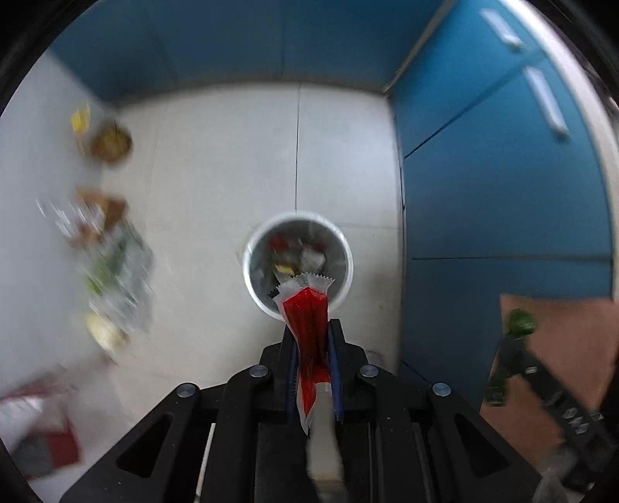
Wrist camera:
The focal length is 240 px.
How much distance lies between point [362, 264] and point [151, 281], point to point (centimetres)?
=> 76
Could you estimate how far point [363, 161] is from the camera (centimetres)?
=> 79
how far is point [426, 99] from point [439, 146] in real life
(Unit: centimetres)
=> 17
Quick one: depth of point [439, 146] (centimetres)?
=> 49
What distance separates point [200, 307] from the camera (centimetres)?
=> 75
